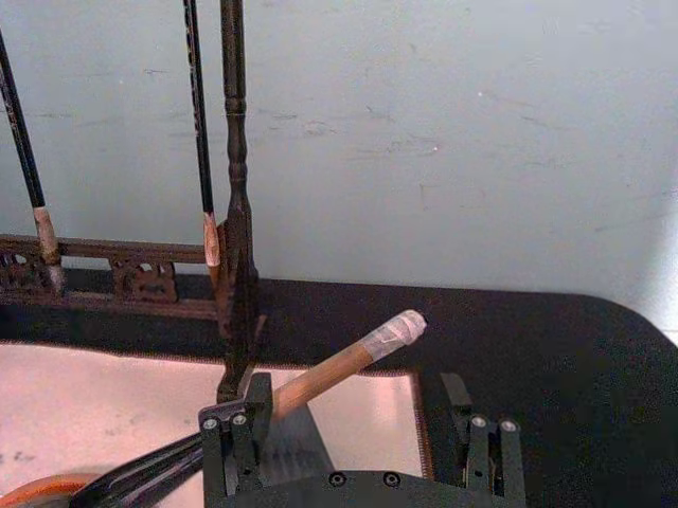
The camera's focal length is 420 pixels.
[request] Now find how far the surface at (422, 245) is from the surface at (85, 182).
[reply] 0.378 m.
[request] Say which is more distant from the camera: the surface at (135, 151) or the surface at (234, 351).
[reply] The surface at (135, 151).
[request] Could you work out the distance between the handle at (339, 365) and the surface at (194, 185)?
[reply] 0.314 m.
